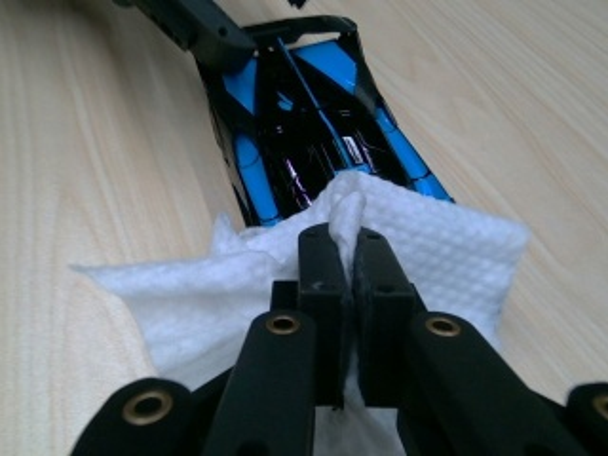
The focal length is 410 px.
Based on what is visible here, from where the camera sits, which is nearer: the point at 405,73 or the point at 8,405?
the point at 8,405

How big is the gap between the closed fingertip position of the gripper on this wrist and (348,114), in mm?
62

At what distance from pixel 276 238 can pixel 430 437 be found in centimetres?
5.3

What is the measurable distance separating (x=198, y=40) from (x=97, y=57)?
93 millimetres

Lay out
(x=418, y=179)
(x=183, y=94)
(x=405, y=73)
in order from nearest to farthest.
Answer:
1. (x=418, y=179)
2. (x=183, y=94)
3. (x=405, y=73)

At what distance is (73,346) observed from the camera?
12.4 cm

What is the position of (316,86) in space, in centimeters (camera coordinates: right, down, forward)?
(0.5, -5.3, 15.6)

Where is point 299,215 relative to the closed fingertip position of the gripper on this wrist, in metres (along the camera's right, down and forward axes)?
(-0.008, -0.010, -0.007)

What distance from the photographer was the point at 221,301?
0.093 metres

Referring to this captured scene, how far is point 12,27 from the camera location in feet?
0.689

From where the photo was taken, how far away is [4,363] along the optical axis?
11.9 cm

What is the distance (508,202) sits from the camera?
0.168 m

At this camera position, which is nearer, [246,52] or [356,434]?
[356,434]

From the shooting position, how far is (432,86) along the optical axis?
0.679 ft

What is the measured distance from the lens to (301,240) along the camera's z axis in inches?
3.57

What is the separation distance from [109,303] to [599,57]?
274mm

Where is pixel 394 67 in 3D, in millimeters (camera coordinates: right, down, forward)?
(46, -83, 213)

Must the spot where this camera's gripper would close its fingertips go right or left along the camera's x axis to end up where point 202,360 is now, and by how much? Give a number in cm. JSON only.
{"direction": "left", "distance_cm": 3.1}

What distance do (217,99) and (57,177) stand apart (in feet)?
0.231

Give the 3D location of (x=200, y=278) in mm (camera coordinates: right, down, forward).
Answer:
(-23, 11, 93)

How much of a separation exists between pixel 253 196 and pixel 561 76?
0.618ft

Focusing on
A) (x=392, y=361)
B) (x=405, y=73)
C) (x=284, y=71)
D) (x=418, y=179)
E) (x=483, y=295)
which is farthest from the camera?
(x=405, y=73)

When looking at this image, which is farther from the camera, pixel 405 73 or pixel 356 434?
pixel 405 73

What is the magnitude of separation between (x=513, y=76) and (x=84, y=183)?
21.1 centimetres

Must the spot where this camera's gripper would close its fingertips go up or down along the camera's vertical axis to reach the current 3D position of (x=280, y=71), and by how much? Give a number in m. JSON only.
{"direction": "up", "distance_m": 0.067}

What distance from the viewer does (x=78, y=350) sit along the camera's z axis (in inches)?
4.86

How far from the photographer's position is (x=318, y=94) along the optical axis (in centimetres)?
15.4
